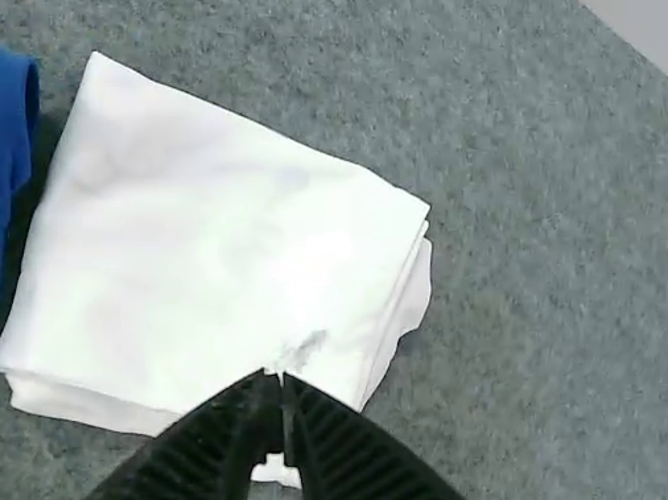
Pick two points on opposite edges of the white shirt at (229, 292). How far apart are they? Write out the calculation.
Real size ≈ 16.6 cm
Edges: (33, 222), (393, 351)
Size in pixels = √((393 − 33)² + (351 − 222)²) = 382 px
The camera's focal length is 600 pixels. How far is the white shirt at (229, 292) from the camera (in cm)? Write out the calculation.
Depth = focal length × real size / size in pixels = 600 × 16.6 / 382 = 26.1 cm
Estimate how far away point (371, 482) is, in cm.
10.0
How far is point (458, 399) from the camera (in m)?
0.333
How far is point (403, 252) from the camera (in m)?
0.279
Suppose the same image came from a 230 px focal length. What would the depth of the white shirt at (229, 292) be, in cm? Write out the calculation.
Depth = focal length × real size / size in pixels = 230 × 16.6 / 382 = 10.0 cm
